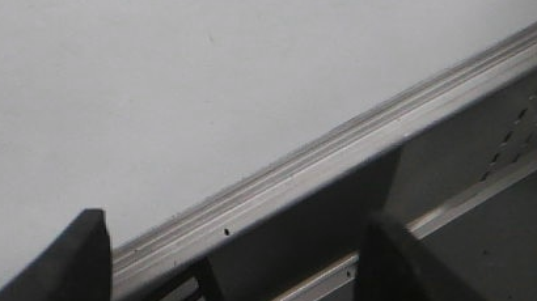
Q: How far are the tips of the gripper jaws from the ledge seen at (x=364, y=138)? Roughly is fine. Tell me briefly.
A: Looks like 159mm.
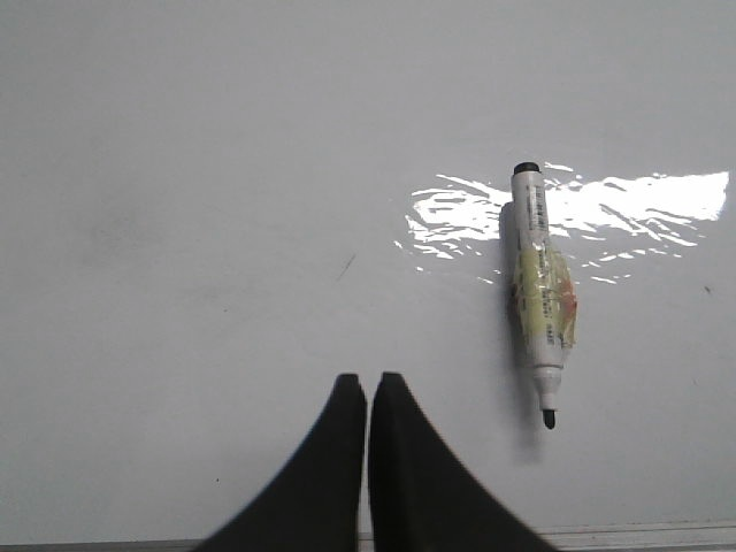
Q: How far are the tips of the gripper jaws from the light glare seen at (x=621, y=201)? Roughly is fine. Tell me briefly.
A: Looks like 241mm.
